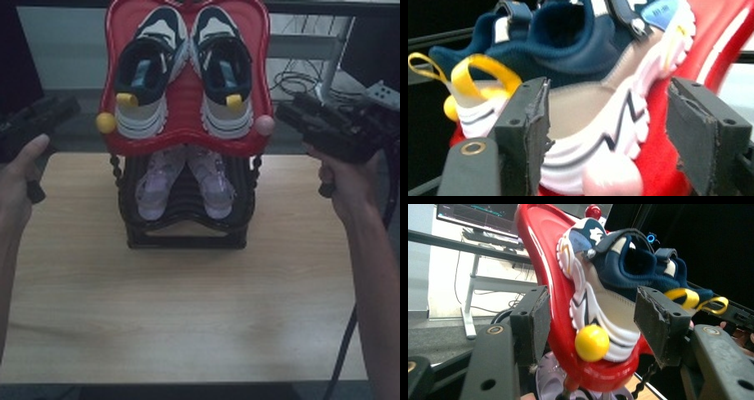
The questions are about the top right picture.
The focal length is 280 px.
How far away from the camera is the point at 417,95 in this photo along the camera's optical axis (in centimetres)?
107.6

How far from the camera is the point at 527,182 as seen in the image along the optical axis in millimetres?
77

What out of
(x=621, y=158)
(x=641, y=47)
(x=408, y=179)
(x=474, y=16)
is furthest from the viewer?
(x=474, y=16)

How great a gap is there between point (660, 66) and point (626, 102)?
0.153 ft

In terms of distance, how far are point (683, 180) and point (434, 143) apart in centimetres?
118.5

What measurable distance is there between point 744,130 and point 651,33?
0.144 m

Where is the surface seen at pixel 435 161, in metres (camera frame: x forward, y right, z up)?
(1.144, -0.593, -0.255)

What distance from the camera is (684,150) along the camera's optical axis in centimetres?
8.9

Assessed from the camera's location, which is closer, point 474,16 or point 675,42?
point 675,42

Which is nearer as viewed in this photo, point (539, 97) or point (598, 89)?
point (539, 97)

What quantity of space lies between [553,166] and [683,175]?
0.253 feet

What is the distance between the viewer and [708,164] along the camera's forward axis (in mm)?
75

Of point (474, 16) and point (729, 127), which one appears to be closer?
point (729, 127)

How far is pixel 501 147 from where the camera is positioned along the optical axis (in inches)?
2.88

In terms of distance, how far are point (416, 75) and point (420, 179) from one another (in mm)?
974

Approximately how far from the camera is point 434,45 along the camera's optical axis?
1.072 m

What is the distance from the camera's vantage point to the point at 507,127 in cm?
7.1

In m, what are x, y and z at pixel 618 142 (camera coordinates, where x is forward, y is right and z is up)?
(0.176, 0.024, -0.027)

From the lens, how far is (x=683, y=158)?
3.60 inches

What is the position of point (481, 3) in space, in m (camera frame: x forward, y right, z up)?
(1.197, -0.440, 0.418)

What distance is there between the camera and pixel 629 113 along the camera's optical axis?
0.608 feet

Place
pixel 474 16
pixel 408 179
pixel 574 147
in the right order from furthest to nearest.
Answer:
pixel 474 16
pixel 408 179
pixel 574 147

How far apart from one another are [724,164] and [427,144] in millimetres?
1242
